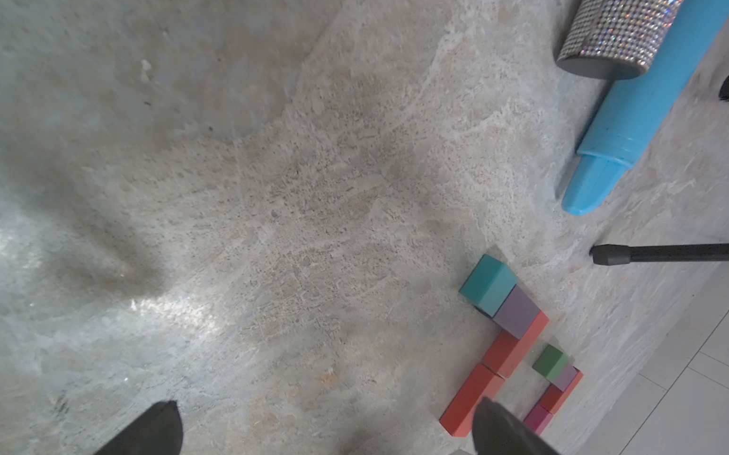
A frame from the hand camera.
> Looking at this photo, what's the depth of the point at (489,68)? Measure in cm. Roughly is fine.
16 centimeters
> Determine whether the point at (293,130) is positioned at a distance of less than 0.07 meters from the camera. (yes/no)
No
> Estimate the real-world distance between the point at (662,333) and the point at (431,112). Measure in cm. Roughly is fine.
80 centimeters
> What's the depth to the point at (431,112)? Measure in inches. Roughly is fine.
6 inches
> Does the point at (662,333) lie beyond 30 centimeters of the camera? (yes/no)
Yes
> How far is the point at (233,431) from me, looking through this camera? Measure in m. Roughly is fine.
0.15 meters
